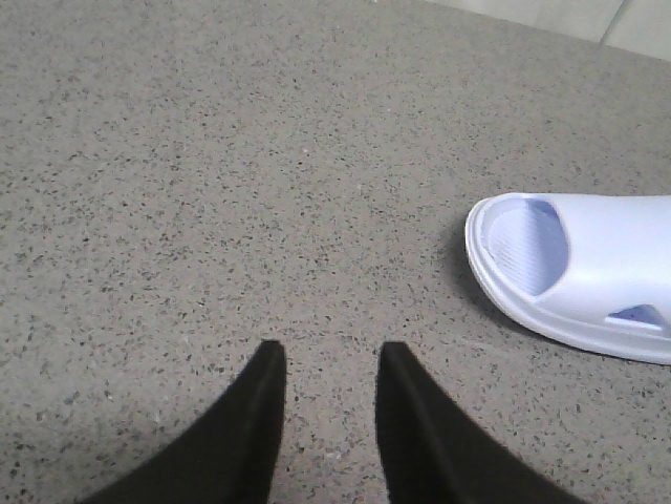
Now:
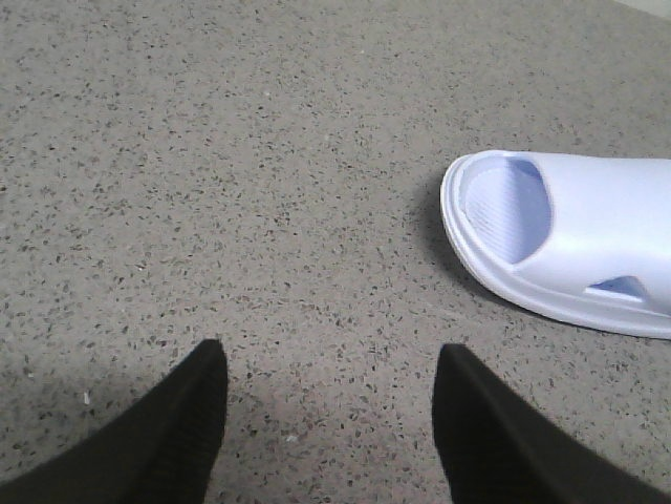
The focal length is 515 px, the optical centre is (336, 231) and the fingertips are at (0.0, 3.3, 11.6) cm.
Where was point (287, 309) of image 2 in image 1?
[328, 339]
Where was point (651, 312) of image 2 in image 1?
out of view
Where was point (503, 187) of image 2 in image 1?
[524, 226]
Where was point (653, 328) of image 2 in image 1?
out of view
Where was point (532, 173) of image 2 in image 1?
[549, 213]
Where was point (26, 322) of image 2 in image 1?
[106, 352]
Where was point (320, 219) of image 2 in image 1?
[355, 259]
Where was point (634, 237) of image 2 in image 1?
[649, 269]
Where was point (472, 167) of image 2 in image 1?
[493, 209]
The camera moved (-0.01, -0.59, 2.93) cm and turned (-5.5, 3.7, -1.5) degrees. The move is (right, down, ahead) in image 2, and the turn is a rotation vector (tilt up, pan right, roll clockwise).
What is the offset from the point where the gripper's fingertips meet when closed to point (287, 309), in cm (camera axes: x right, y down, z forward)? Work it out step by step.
In image 1: (328, 339)
Lens distortion: small
With the camera's turn undone = (328, 339) rotated by (5.5, -3.7, 1.5) degrees = (293, 288)
Shift in y = 288 - 309 = -21 px
Pixels from centre = 288 - 231 = 57 px
Depth = (focal length * move down - pixels from centre * move ahead) / shift = (515 * (-0.59) - 57 * 2.93) / (-21) = (-303.85 - 167.01) / (-21) = -470.86 / (-21) = 22.4 cm
Right of the camera = (x - centre x) * depth / focal length = (287 - 336) * 22.4 / 515 = -2.1 cm
Down from the camera = (y - centre y) * depth / focal length = (309 - 231) * 22.4 / 515 = 3.4 cm
Offset = (right, down, depth) - fingertips = (-2.1, 3.4, 22.4) - (0.0, 3.3, 11.6) = (-2.1, 0.1, 10.8) cm
Would closing now pinch that exact spot? no
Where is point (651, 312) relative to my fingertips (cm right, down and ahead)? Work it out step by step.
In image 1: out of view, so can't triangulate
Depth by eye ~ 25.7 cm
Right of the camera ~ 15.5 cm
Down from the camera ~ 4.0 cm
Offset = (right, down, depth) - fingertips = (15.5, 4.0, 25.7) - (0.0, 3.3, 11.6) = (15.5, 0.7, 14.1) cm
Would closing now pinch that exact spot? no
